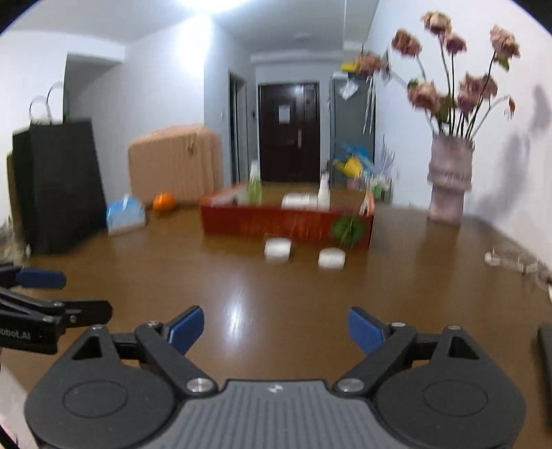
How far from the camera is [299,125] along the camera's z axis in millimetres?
4528

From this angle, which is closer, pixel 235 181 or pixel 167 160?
pixel 167 160

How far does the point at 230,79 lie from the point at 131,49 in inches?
64.95

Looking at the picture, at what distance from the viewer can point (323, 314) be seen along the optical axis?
27.9 cm

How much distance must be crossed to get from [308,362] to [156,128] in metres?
3.425

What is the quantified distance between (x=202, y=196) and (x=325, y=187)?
366 mm

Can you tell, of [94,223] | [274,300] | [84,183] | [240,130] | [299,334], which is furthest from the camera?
[240,130]

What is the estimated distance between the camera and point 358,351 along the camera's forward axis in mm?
222

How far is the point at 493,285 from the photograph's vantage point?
0.980ft

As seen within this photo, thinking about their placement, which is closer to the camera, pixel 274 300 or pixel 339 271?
pixel 274 300

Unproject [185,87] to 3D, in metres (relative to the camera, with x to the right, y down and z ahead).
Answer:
(-1.108, -1.928, 2.529)

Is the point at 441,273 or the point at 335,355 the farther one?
the point at 441,273

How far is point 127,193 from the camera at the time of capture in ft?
10.550

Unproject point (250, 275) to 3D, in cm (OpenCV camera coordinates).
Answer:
(-3.7, 4.0, 36.6)

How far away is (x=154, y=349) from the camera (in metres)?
0.074

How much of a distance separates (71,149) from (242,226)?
516 mm

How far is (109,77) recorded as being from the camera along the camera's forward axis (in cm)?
255.1

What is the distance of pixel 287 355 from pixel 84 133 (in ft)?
2.447

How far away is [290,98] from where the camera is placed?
4.348 m

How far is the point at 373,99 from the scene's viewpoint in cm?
260.9

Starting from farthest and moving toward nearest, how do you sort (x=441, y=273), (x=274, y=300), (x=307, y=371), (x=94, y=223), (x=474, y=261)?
1. (x=94, y=223)
2. (x=474, y=261)
3. (x=441, y=273)
4. (x=274, y=300)
5. (x=307, y=371)

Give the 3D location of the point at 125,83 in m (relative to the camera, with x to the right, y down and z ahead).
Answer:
(-2.120, -2.287, 2.577)

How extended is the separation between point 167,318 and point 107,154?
12.857ft
